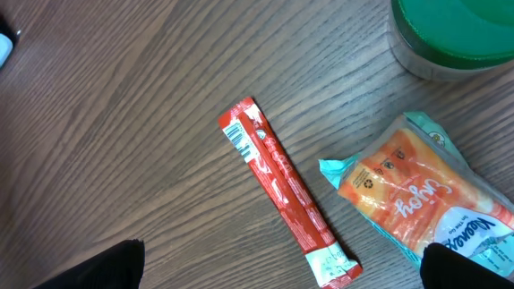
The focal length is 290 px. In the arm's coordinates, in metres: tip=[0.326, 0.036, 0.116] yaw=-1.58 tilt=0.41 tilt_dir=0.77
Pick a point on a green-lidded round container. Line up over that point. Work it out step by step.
Green-lidded round container: at (462, 29)
Going straight down, the gripper lands at: (330, 181)
Gap right in the image ~ 0.056 m
Gap up in the image ~ 0.078 m
Image right, in the arm's axes = (cos(yaw), sin(yaw)) = (cos(-1.58), sin(-1.58)) = (-0.009, -1.000)
Image up, in the arm's axes = (-sin(yaw), cos(yaw)) = (1.000, -0.009)
Move = gap right * image right + gap up * image up = 0.056 * (-0.009, -1.000) + 0.078 * (1.000, -0.009) = (0.077, -0.057) m
Target = tip + move = (0.326, 0.036) + (0.077, -0.057) = (0.403, -0.021) m
Distance to move = sqrt(0.077**2 + (-0.057)**2) = 0.096 m
Lined up to begin with (within 0.02 m)? 0.096 >= 0.02, so no
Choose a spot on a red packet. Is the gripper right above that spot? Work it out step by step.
Red packet: at (244, 123)
Going straight down, the gripper lands at: (330, 181)
Gap right in the image ~ -0.067 m
Gap up in the image ~ 0.036 m
Image right, in the arm's axes = (cos(yaw), sin(yaw)) = (cos(-1.58), sin(-1.58)) = (-0.009, -1.000)
Image up, in the arm's axes = (-sin(yaw), cos(yaw)) = (1.000, -0.009)
Move = gap right * image right + gap up * image up = -0.067 * (-0.009, -1.000) + 0.036 * (1.000, -0.009) = (0.037, 0.067) m
Target = tip + move = (0.326, 0.036) + (0.037, 0.067) = (0.363, 0.103) m
Distance to move = sqrt(0.037**2 + 0.067**2) = 0.077 m
Lined up (within 0.02 m)? 0.077 >= 0.02, so no
